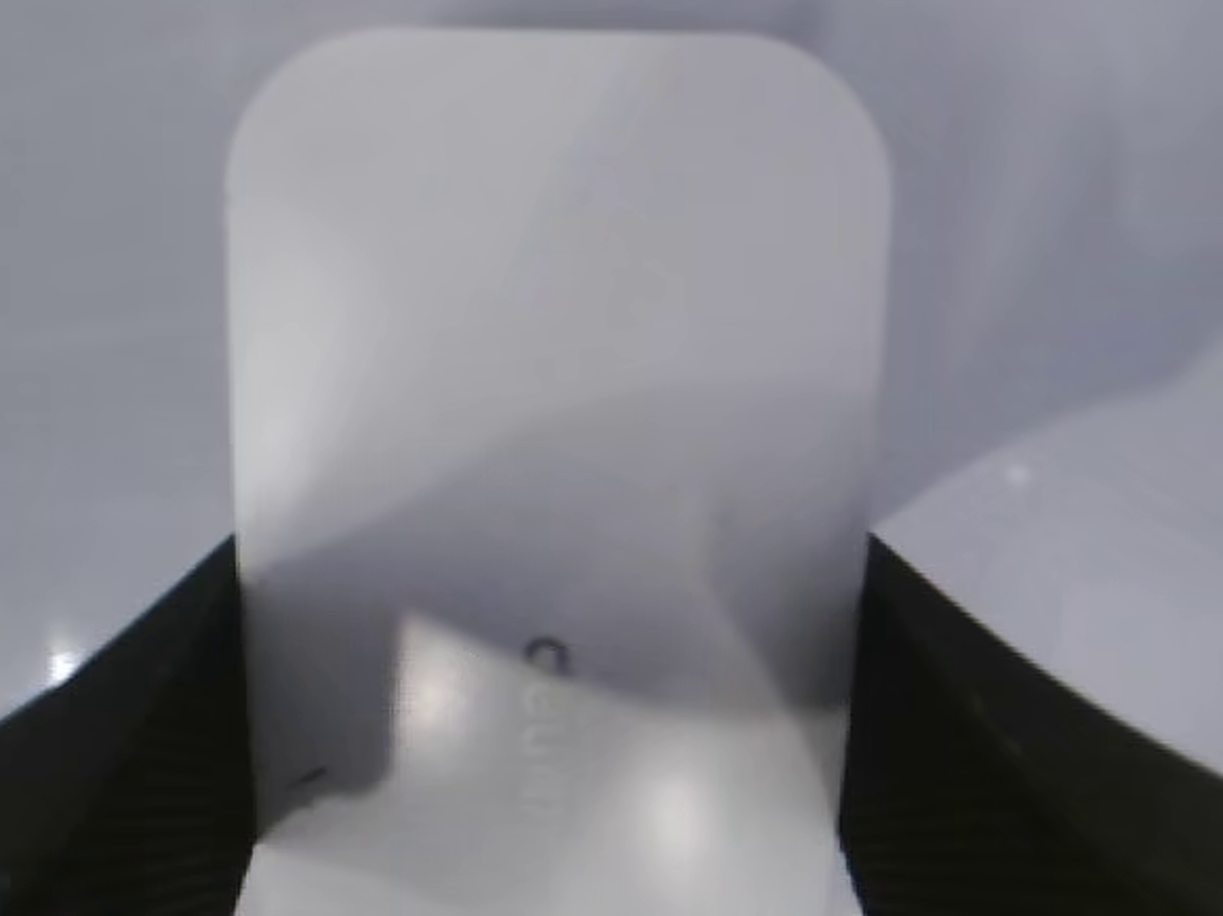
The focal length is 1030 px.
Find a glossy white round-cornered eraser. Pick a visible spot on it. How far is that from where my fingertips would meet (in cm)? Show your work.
Where the fingertips would meet: at (544, 589), depth ≈ 12.1 cm
Glossy white round-cornered eraser: at (550, 371), depth ≈ 9.8 cm
Forward = object depth − fingertip depth = 9.8 − 12.1 = -2.3 cm
Right of the fingertips ≈ 0.1 cm
Down from the fingertips ≈ -2.6 cm
Straight-line distance = √(forward² + right² + down²) = √((-2.3)² + 0.1² + (-2.6)²) = 3.5 cm
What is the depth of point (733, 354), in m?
0.097
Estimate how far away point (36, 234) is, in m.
0.124
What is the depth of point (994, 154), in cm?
13.2
